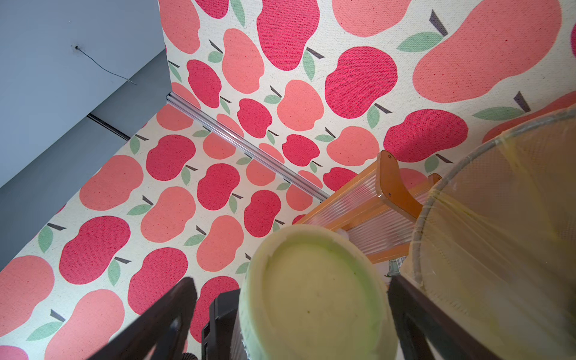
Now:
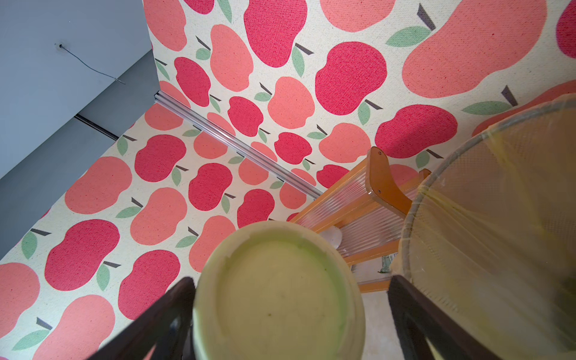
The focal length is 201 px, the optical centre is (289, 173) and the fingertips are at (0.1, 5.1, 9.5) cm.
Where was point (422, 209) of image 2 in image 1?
[433, 212]
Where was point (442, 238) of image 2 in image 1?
[452, 242]
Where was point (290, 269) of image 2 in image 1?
[323, 270]
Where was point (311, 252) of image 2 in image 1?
[340, 256]
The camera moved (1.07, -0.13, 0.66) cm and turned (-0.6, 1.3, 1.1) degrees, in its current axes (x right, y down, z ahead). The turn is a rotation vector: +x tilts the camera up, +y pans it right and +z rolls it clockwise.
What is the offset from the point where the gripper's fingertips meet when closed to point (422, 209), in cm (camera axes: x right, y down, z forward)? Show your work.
In image 1: (433, 212)
Lens distortion: small
Corrected for the turn = (433, 212) rotated by (0.6, -1.3, -1.1) degrees = (427, 207)
Shift in x = 427 - 422 = 5 px, too small to triangulate
Depth by eye ≈ 26.5 cm
Right of the camera ≈ 17.5 cm
Down from the camera ≈ 4.4 cm
Offset = (right, down, depth) - fingertips = (17.5, 4.4, 26.5) - (0.1, 5.1, 9.5) = (17.4, -0.7, 17.0) cm
Would closing now pinch that exact spot? no
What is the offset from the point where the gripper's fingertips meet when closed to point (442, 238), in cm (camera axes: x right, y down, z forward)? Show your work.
In image 1: (452, 242)
Lens distortion: small
Corrected for the turn = (452, 242) rotated by (0.6, -1.3, -1.1) degrees = (445, 235)
Shift in x = 445 - 442 = 3 px, too small to triangulate
Depth by eye ≈ 25.5 cm
Right of the camera ≈ 19.3 cm
Down from the camera ≈ 7.7 cm
Offset = (right, down, depth) - fingertips = (19.3, 7.7, 25.5) - (0.1, 5.1, 9.5) = (19.2, 2.6, 16.0) cm
Would closing now pinch that exact spot? no
